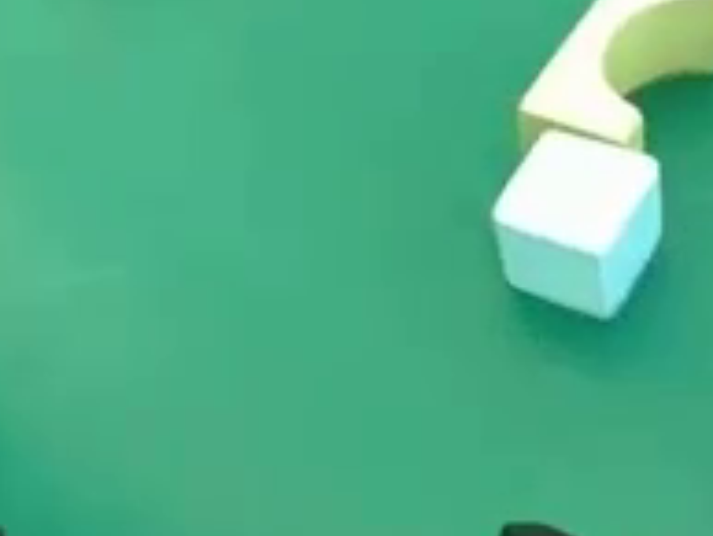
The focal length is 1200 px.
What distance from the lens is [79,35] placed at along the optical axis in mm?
427

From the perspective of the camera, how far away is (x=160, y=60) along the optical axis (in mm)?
409

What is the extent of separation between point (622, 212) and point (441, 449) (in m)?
0.070

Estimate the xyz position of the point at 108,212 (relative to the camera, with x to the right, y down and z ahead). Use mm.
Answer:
(-79, -18, 374)

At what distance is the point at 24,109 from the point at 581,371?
0.216m

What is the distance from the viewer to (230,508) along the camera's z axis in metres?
0.305

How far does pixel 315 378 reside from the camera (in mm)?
323

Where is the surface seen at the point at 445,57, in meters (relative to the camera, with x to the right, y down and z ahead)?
(0.025, -0.063, 0.380)

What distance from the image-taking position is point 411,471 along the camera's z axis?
30.2cm

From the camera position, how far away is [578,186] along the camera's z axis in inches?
11.86

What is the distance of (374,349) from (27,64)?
185 millimetres

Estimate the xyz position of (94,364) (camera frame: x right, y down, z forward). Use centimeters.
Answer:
(-7.7, 2.8, 34.1)

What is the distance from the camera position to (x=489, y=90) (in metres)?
0.368

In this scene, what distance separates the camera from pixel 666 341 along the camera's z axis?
30.8 cm

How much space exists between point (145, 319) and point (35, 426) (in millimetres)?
45

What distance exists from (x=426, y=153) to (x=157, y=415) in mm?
110

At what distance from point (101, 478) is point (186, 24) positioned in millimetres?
172

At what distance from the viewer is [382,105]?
37.4 cm
